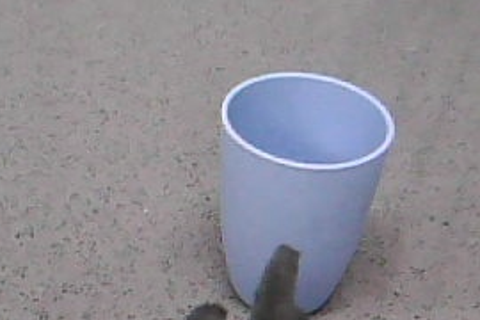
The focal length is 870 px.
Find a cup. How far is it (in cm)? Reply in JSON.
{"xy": [304, 137], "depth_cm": 43.8}
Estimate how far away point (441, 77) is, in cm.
64.8
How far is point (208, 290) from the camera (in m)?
0.445
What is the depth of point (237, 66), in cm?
63.1
